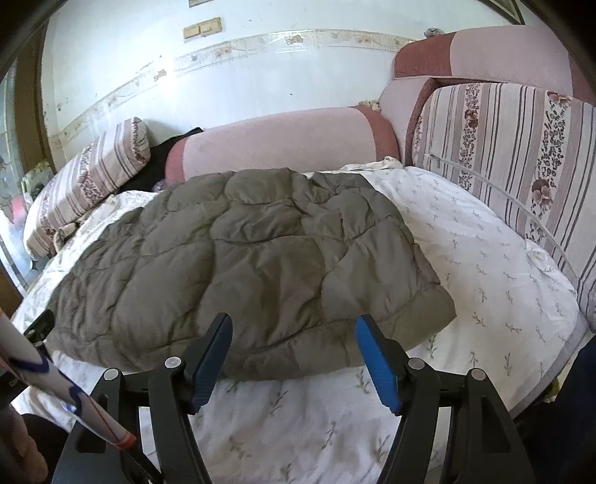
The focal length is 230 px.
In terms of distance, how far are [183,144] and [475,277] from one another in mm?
905

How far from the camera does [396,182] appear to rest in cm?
55.7

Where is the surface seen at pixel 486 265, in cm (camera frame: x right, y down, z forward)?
(30.1, 1.3, 27.0)

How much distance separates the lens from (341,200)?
289mm

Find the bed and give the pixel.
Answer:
(484, 260)

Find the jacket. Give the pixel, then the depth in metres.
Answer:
(238, 268), 0.197 metres

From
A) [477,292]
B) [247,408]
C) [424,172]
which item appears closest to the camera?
[247,408]

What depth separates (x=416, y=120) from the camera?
60.2cm

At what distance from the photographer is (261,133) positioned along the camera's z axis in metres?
0.67

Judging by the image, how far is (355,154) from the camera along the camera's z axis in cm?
67.4

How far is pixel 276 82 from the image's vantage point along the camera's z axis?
30.16 inches

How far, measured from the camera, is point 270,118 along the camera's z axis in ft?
2.28

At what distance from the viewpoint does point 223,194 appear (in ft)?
1.00

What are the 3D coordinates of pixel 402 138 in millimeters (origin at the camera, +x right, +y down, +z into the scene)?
(373, -415, 667)

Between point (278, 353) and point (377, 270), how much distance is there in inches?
4.32

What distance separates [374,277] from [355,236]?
0.06 m

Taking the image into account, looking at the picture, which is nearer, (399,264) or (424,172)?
(399,264)

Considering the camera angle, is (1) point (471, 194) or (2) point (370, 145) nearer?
(1) point (471, 194)

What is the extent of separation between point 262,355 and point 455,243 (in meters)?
0.35
